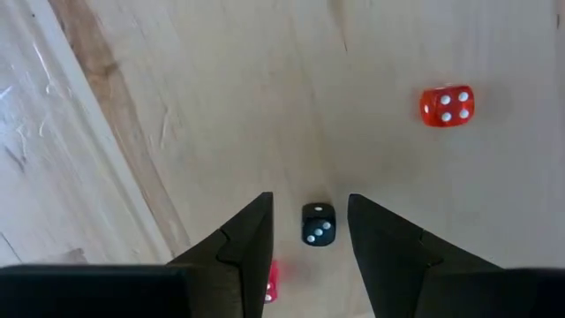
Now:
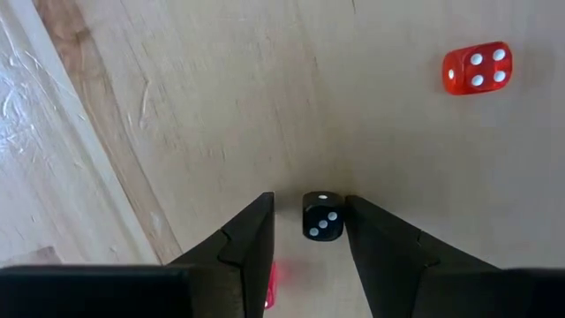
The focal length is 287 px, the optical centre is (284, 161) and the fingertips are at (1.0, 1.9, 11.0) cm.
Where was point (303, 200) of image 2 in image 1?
[302, 211]
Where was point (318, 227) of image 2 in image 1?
[314, 235]
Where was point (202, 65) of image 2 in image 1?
[215, 95]
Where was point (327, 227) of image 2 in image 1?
[322, 235]
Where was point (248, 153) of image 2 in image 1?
[253, 169]
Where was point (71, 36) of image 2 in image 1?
[100, 69]
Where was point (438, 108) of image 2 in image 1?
[416, 135]
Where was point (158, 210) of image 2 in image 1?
[176, 219]
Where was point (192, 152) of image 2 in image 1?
[205, 169]
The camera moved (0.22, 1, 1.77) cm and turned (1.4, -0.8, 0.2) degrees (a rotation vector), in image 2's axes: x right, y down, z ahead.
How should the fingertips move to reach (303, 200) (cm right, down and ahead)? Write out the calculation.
Match in image 1: (302, 211)
Lens distortion: small
Without the rotation = (302, 211) rotated by (-1.4, 0.8, -0.2) degrees = (306, 218)
Disparity in y = 218 - 200 = 18 px
Pixels from centre = 218 - 161 = 57 px
Depth = (focal length * move down - pixels from centre * move ahead) / disparity = (287 * 1 - 57 * 1.77) / 18 = (287 - 100.89) / 18 = 186.11 / 18 = 10.3 cm
Right of the camera = (x - centre x) * depth / focal length = (303 - 284) * 10.3 / 287 = 0.7 cm
Down from the camera = (y - centre y) * depth / focal length = (200 - 161) * 10.3 / 287 = 1.4 cm
From the fingertips = (right, down, depth) - fingertips = (0.7, 1.4, 10.3) - (1.0, 1.9, 11.0) = (-0.3, -0.5, -0.7) cm
Is that point where the fingertips would close? yes
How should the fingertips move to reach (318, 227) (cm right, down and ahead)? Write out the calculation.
Match in image 1: (314, 235)
Lens distortion: small
Without the rotation = (314, 235) rotated by (-1.4, 0.8, -0.2) degrees = (319, 243)
Disparity in y = 243 - 227 = 16 px
Pixels from centre = 243 - 161 = 82 px
Depth = (focal length * move down - pixels from centre * move ahead) / disparity = (287 * 1 - 82 * 1.77) / 16 = (287 - 145.14) / 16 = 141.86 / 16 = 8.9 cm
Right of the camera = (x - centre x) * depth / focal length = (318 - 284) * 8.9 / 287 = 1.1 cm
Down from the camera = (y - centre y) * depth / focal length = (227 - 161) * 8.9 / 287 = 2.0 cm
From the fingertips = (right, down, depth) - fingertips = (1.1, 2.0, 8.9) - (1.0, 1.9, 11.0) = (0.1, 0.1, -2.1) cm
Is that point where the fingertips would close? yes
